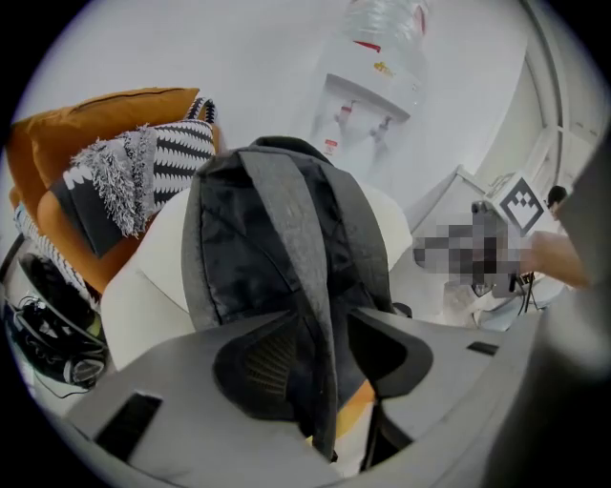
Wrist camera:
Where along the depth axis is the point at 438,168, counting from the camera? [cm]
65.7
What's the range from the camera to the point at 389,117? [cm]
28.1
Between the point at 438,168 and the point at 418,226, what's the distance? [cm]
45.6
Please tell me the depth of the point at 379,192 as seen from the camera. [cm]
35.2
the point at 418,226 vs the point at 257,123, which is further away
point at 418,226
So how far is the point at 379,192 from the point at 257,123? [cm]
56.1
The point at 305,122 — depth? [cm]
28.4
